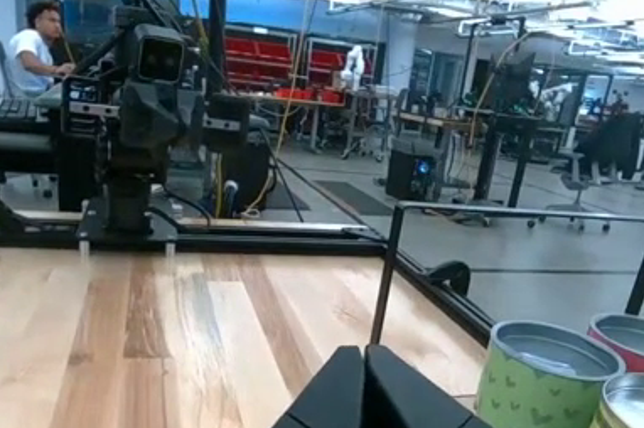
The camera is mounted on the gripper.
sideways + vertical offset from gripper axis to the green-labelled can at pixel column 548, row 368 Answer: right: 3.9 inches / down: 2.9 inches
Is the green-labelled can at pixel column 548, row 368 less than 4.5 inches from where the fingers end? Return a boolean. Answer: false
